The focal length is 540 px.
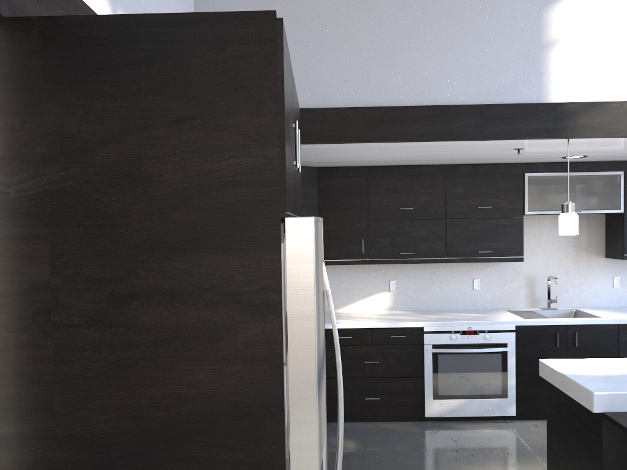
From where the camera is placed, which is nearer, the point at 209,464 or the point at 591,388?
the point at 209,464

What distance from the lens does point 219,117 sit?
111 cm

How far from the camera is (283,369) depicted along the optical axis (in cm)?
113

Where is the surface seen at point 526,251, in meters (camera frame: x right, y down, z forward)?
(2.09, 0.08, 5.35)

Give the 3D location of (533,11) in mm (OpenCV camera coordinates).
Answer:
(1210, -1277, 2985)

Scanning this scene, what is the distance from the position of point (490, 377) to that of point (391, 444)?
1091 millimetres

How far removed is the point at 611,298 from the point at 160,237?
211 inches

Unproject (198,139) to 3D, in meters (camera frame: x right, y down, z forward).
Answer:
(-0.24, -0.21, 1.12)

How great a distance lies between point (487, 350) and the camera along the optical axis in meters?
4.66

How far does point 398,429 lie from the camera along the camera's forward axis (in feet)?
15.1

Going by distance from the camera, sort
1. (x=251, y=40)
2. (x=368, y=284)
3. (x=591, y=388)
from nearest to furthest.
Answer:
(x=251, y=40) → (x=591, y=388) → (x=368, y=284)

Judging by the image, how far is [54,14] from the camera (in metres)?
1.36

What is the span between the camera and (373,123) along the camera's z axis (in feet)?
9.82

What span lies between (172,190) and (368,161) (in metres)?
3.71

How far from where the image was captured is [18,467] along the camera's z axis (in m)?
1.15

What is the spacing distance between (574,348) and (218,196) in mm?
4459

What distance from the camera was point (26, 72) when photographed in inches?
43.9

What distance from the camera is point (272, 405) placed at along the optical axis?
1.13 metres

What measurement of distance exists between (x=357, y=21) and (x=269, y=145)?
2.17m

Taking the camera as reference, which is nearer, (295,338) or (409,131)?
(295,338)

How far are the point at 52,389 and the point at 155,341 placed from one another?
24 centimetres

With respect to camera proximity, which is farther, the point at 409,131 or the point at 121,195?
the point at 409,131

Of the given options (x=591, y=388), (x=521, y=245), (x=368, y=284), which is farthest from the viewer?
(x=368, y=284)
